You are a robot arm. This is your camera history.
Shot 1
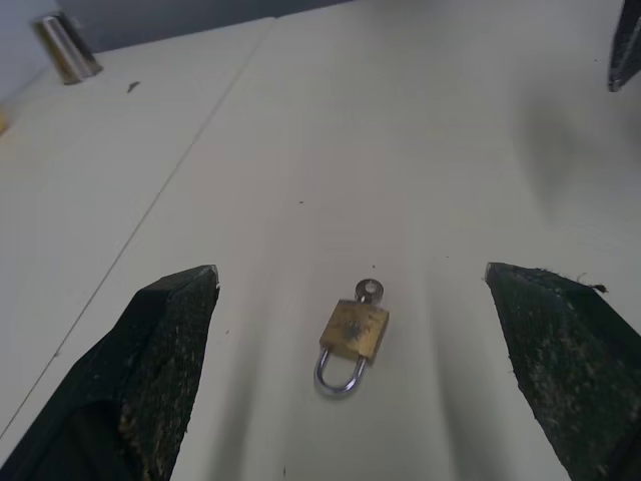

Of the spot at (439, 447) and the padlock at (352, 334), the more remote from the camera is the padlock at (352, 334).
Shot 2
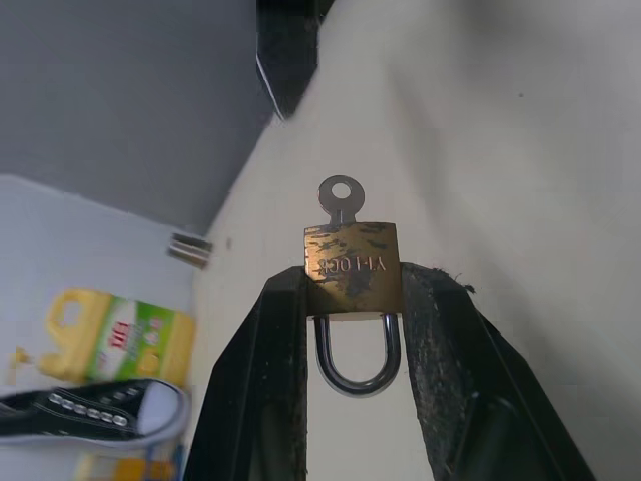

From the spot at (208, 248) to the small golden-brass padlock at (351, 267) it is 69.5 cm.
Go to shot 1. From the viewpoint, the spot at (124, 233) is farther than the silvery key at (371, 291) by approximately 8.9 cm.
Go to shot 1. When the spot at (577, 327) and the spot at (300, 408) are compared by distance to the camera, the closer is the spot at (577, 327).
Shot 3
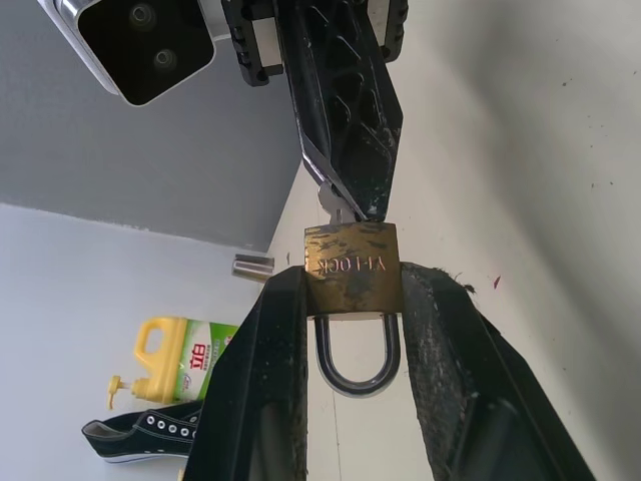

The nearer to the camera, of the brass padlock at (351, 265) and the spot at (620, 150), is the brass padlock at (351, 265).
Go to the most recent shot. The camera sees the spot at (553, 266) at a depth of 15.4 cm.
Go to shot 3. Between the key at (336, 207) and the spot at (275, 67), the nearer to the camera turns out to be the key at (336, 207).
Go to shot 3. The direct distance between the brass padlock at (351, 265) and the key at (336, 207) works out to 2.3 cm.
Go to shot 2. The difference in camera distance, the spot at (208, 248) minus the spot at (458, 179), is 56.5 cm.
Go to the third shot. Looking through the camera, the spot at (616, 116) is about 13.8 cm away.
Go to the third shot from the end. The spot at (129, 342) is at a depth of 6.4 cm.
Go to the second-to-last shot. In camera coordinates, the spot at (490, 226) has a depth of 16.1 cm.
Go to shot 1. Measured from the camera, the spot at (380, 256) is 20.3 cm away.
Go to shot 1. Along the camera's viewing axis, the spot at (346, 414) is 15.3 cm out.
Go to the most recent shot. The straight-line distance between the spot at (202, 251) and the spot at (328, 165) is 80.3 cm.
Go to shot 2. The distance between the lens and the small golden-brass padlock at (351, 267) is 9.6 cm.
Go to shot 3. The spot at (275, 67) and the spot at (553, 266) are 13.1 cm apart.
